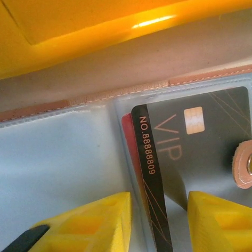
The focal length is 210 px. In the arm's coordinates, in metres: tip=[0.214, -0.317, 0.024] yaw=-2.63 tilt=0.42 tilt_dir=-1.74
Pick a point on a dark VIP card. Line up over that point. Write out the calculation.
Dark VIP card: pixel (209, 140)
Where the gripper would land: (159, 200)
Error right in the image ≈ 0.024 m
Error up in the image ≈ 0.025 m
Image right, in the arm's axes = (cos(yaw), sin(yaw)) = (cos(-2.63), sin(-2.63)) = (-0.872, -0.490)
Image up, in the arm's axes = (-sin(yaw), cos(yaw)) = (0.490, -0.872)
Move = error right × image right + error up × image up = 0.024 × (-0.872, -0.490) + 0.025 × (0.490, -0.872) = (-0.009, -0.034) m
Target = tip + move = (0.214, -0.317) + (-0.009, -0.034) = (0.205, -0.351) m
Length of the move = √((-0.009)² + (-0.034)²) = 0.035 m
Already lined up (within 0.02 m)? 0.035 ≥ 0.02, so no
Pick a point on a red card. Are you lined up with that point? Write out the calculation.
Red card: pixel (127, 130)
Where the gripper would land: (159, 200)
Error right in the image ≈ -0.013 m
Error up in the image ≈ 0.032 m
Image right, in the arm's axes = (cos(yaw), sin(yaw)) = (cos(-2.63), sin(-2.63)) = (-0.872, -0.490)
Image up, in the arm's axes = (-sin(yaw), cos(yaw)) = (0.490, -0.872)
Move = error right × image right + error up × image up = -0.013 × (-0.872, -0.490) + 0.032 × (0.490, -0.872) = (0.027, -0.022) m
Target = tip + move = (0.214, -0.317) + (0.027, -0.022) = (0.241, -0.339) m
Length of the move = √(0.027² + (-0.022)²) = 0.035 m
Lined up (within 0.02 m)? 0.035 ≥ 0.02, so no
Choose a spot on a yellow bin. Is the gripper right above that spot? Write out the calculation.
Yellow bin: pixel (92, 28)
Where the gripper would land: (159, 200)
Error right in the image ≈ -0.024 m
Error up in the image ≈ 0.064 m
Image right, in the arm's axes = (cos(yaw), sin(yaw)) = (cos(-2.63), sin(-2.63)) = (-0.872, -0.490)
Image up, in the arm's axes = (-sin(yaw), cos(yaw)) = (0.490, -0.872)
Move = error right × image right + error up × image up = -0.024 × (-0.872, -0.490) + 0.064 × (0.490, -0.872) = (0.052, -0.044) m
Target = tip + move = (0.214, -0.317) + (0.052, -0.044) = (0.266, -0.361) m
Length of the move = √(0.052² + (-0.044)²) = 0.068 m
Lined up (within 0.02 m)? 0.068 ≥ 0.02, so no
